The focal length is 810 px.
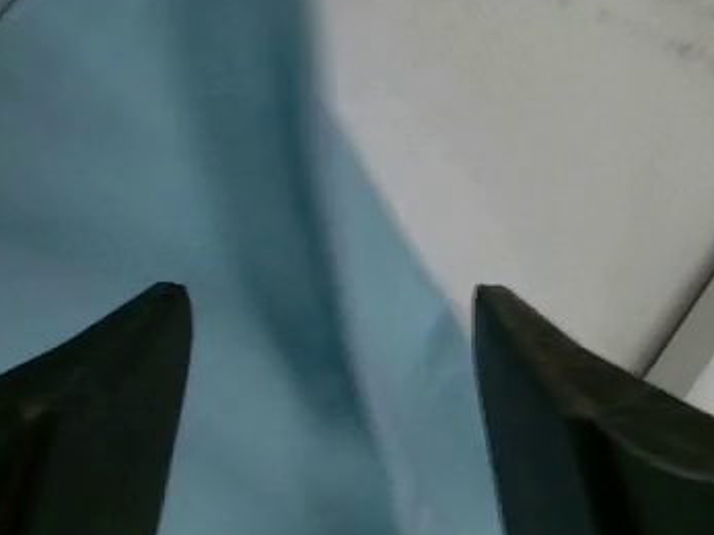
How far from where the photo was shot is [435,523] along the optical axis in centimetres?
28.9

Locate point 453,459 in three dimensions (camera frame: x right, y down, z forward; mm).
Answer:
(34, 67, 288)

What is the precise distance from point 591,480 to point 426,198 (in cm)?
18.2

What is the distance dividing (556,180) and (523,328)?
17.4 cm

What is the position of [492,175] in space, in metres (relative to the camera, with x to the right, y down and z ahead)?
(0.045, -0.030, 0.264)

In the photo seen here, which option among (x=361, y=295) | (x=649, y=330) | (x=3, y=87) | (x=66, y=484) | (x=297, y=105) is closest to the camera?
(x=66, y=484)

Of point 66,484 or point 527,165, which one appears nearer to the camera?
point 66,484

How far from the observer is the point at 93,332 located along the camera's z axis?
0.116 meters

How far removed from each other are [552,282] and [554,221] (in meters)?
0.023

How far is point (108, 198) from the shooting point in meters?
0.201

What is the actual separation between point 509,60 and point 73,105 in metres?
0.136

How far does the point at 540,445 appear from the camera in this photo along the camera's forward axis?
0.314 ft

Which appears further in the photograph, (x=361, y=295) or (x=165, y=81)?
(x=361, y=295)

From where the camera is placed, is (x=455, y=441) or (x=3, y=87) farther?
(x=455, y=441)

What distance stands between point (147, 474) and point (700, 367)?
0.863 ft

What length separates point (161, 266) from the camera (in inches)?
8.41

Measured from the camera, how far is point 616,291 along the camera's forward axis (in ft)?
1.023

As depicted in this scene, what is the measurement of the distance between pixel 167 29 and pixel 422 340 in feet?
0.425

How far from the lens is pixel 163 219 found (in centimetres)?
21.0

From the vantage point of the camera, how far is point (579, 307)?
0.995ft

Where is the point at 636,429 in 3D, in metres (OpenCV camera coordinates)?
(0.028, 0.016, 0.080)

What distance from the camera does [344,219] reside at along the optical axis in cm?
23.9

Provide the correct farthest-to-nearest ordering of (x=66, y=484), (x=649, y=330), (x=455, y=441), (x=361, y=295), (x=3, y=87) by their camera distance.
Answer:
(x=649, y=330)
(x=455, y=441)
(x=361, y=295)
(x=3, y=87)
(x=66, y=484)
